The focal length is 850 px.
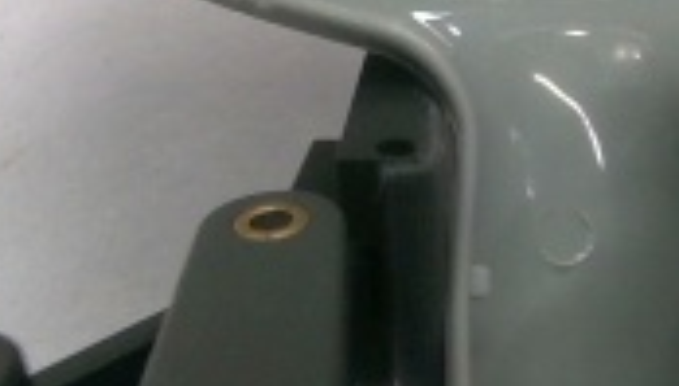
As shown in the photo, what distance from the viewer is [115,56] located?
199mm

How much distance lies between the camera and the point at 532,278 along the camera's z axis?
8.8cm

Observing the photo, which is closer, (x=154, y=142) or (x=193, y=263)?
(x=193, y=263)

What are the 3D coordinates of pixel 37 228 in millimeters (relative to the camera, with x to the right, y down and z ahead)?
(-56, 7, 176)

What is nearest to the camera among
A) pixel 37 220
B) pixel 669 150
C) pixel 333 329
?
pixel 333 329

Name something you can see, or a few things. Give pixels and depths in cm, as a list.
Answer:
- grey handle [602, 368]: 8.4 cm

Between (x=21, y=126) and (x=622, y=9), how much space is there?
0.13m

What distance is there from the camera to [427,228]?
8.1 cm

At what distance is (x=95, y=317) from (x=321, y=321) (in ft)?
0.36

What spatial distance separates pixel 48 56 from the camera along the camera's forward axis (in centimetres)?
19.8

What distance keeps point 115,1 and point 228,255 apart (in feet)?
0.48

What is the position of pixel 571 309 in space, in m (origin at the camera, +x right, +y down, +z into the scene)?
(0.024, 0.012, 0.086)

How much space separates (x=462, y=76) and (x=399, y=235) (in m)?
0.02

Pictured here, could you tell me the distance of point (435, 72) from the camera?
9.1cm

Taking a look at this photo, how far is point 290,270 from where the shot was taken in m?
0.07

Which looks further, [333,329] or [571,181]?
[571,181]

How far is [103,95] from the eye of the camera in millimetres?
193

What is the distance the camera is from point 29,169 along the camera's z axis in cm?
18.3
